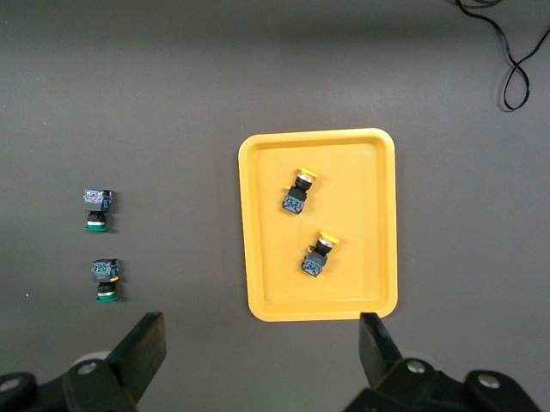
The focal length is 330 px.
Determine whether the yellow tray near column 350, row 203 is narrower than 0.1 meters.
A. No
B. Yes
A. No

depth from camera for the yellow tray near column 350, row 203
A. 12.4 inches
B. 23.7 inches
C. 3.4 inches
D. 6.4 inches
B. 23.7 inches

